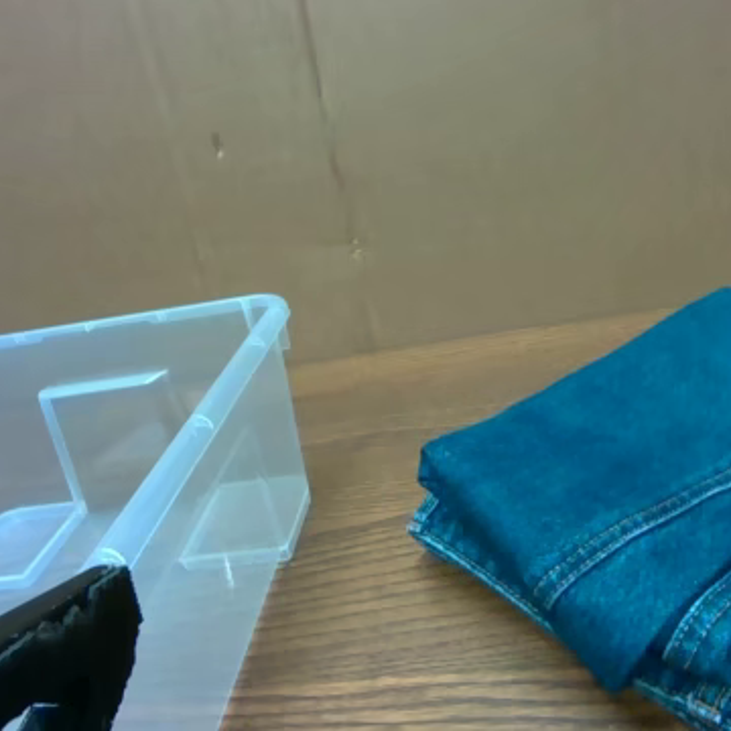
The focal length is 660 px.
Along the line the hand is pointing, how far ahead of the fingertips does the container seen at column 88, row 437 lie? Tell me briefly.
Close to 12.1 inches.

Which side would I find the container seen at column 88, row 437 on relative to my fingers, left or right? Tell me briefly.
Left, as far as I can tell.

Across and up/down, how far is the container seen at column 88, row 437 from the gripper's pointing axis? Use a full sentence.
The gripper should go 9.4 inches to the left and 6.2 inches down.

